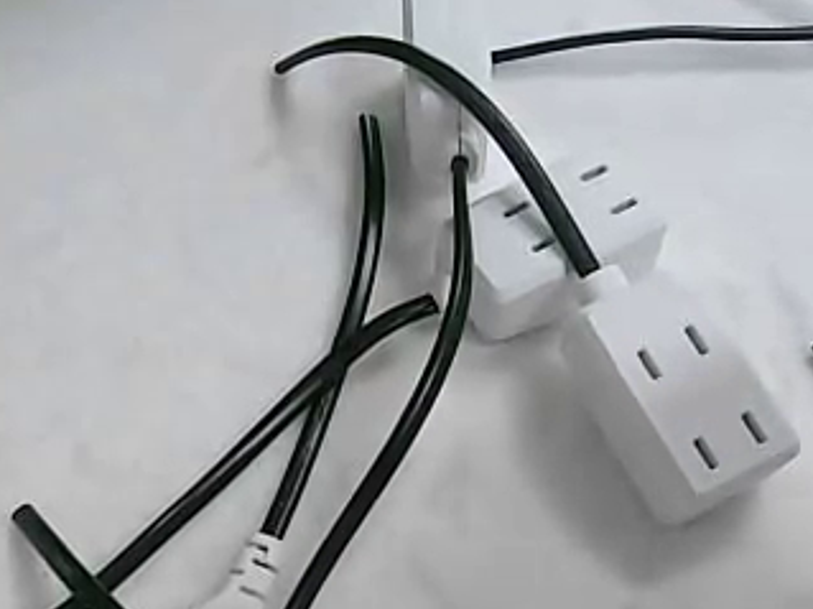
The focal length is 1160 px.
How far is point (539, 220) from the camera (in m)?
0.244
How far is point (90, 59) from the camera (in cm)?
27.6
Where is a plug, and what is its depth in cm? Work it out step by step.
Position in the image: (697, 431)
Edge pixels: (595, 276), (736, 492)
Size in the image = √((736 − 595)² + (492 − 276)²) = 258 px
Real size ≈ 5.2 cm
Depth = focal length × real size / size in the image = 1160 × 5.2 / 258 = 23.4 cm
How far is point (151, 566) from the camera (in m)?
0.224
